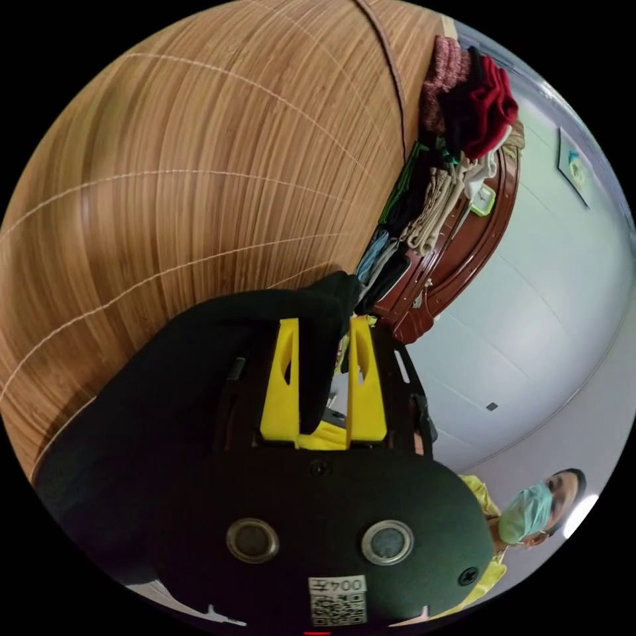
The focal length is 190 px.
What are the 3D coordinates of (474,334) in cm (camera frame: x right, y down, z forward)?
(142.9, 9.7, 137.3)

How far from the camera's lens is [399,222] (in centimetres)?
61.5

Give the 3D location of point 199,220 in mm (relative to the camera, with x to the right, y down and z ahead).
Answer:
(-82, -71, 100)

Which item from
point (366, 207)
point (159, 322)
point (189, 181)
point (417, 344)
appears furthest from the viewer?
point (417, 344)

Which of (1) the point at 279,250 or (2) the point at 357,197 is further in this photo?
(2) the point at 357,197

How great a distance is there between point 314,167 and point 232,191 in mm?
111

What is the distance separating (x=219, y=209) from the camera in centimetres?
11.0

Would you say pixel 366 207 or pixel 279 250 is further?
pixel 366 207

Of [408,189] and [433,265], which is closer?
[408,189]

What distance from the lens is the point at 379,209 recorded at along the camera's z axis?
55.3 cm

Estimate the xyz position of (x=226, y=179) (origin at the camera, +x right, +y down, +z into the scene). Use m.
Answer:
(-0.066, -0.102, 0.097)

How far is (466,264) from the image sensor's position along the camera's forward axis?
1.100 metres

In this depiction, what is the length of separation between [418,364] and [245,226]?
1.975m

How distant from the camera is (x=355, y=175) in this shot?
250mm

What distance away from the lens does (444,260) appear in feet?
3.765

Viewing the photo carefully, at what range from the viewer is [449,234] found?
3.085 ft

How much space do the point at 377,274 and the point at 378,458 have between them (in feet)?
2.369

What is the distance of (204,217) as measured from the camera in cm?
10.2

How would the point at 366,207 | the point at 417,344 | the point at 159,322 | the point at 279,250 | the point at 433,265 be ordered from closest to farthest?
the point at 159,322 → the point at 279,250 → the point at 366,207 → the point at 433,265 → the point at 417,344

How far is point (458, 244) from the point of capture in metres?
1.052

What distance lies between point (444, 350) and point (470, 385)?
1.964ft

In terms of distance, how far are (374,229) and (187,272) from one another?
0.715 metres

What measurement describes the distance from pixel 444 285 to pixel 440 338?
541 mm
